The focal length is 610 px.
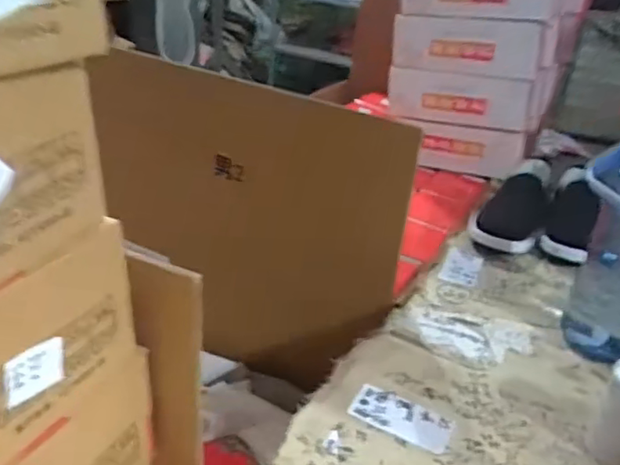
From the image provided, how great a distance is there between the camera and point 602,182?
2.271ft

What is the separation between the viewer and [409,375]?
696 millimetres

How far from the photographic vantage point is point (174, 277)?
41.5 centimetres

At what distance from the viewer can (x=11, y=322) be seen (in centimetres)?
32.9

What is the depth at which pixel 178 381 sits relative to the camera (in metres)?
0.46

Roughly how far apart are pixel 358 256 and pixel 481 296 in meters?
0.21

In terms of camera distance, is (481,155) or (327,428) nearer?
(327,428)

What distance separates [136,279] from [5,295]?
10.7 centimetres

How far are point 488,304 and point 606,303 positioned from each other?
0.496 feet

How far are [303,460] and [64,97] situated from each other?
0.40 meters

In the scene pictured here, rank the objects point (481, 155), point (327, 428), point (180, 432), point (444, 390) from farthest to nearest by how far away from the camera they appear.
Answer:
point (481, 155), point (444, 390), point (327, 428), point (180, 432)

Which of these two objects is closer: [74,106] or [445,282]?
[74,106]

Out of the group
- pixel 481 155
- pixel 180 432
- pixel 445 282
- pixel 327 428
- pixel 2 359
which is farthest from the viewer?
pixel 481 155

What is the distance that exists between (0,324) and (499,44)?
1.20m

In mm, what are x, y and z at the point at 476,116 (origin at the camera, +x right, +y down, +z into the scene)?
(376, -262, 1383)

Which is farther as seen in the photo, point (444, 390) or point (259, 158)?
point (259, 158)

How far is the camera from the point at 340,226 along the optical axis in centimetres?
101.6

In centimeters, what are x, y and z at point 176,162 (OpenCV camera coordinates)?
(-25.9, -13.6, 118.8)

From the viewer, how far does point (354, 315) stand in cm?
95.9

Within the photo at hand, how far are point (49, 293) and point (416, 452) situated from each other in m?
0.40

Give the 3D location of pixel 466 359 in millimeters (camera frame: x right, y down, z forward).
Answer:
(188, 153, 736)

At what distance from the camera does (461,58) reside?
1344mm

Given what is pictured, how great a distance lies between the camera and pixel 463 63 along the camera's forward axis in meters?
1.35
